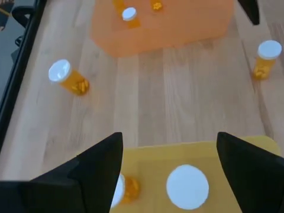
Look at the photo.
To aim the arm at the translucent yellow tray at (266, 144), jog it 10.8 cm right and 4.8 cm down.
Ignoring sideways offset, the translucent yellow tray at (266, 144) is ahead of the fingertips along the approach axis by 7.9 cm.
